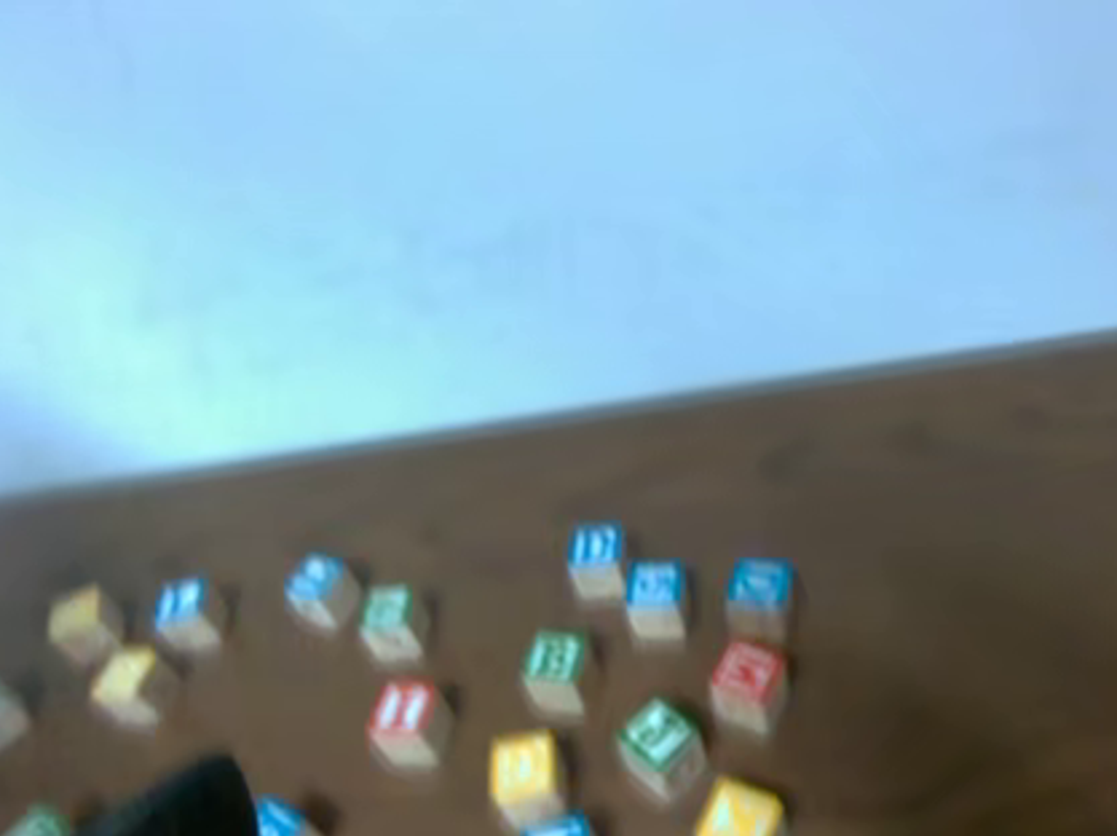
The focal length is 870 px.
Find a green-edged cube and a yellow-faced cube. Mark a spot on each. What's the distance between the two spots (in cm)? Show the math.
Green-edged cube: pixel (660, 748), depth: about 41.2 cm
Yellow-faced cube: pixel (523, 751), depth: about 42.4 cm
Gap in the image plane: about 6.7 cm
Depth gap = 42.4 - 41.2 = 1.2 cm
Distance = sqrt(gap in the image plane^2 + depth gap^2) = sqrt(6.7^2 + 1.2^2) = 6.8 cm
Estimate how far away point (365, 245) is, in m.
0.579
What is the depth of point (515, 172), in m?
0.546
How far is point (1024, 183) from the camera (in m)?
0.548
